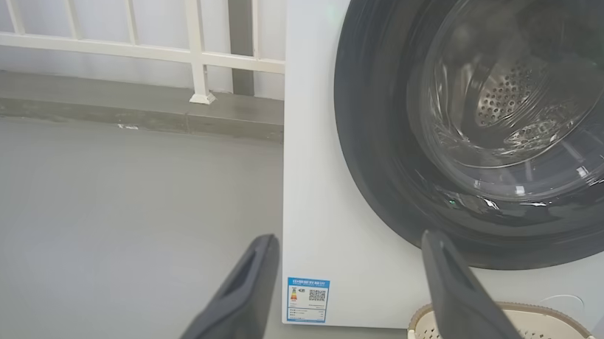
The real-world distance between the spot at pixel (536, 94) and the white railing at (74, 43) is approximately 1.32m.
The distance from the camera to the spot at pixel (64, 141) is 1.21m.
Looking at the white railing at (74, 43) and the spot at pixel (495, 160), the camera sits closer to the spot at pixel (495, 160).
The direct distance between the spot at pixel (575, 79) and the spot at pixel (495, 160) works out to 0.14m.
From the look of it, the spot at pixel (575, 79) is 0.41m from the camera.
Depth-wise, of the spot at pixel (4, 96) and the spot at pixel (536, 94), the nearer is the spot at pixel (536, 94).
The spot at pixel (139, 136) lies at roughly 1.26m from the camera.
